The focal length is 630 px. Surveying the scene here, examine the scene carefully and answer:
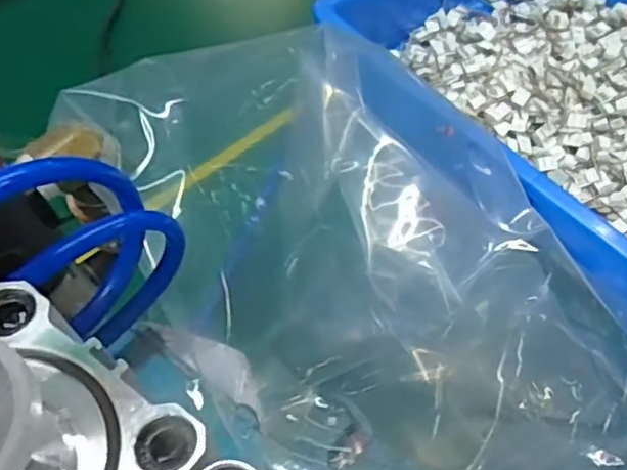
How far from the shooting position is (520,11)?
57.5 cm

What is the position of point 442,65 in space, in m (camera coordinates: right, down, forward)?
(0.113, -0.142, 0.532)

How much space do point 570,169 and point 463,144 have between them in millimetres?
109

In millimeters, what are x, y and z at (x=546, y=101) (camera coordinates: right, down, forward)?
(189, -107, 488)

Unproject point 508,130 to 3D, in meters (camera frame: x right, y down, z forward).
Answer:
(0.159, -0.083, 0.489)

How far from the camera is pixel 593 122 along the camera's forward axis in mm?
479

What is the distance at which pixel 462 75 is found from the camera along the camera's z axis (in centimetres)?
52.2

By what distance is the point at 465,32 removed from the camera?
0.555 metres

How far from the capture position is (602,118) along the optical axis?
1.569ft

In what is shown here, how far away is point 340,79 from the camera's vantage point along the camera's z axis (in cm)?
36.0

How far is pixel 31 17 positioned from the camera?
0.760 m

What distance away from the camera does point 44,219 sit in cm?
22.4

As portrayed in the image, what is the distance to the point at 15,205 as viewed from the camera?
0.215 m
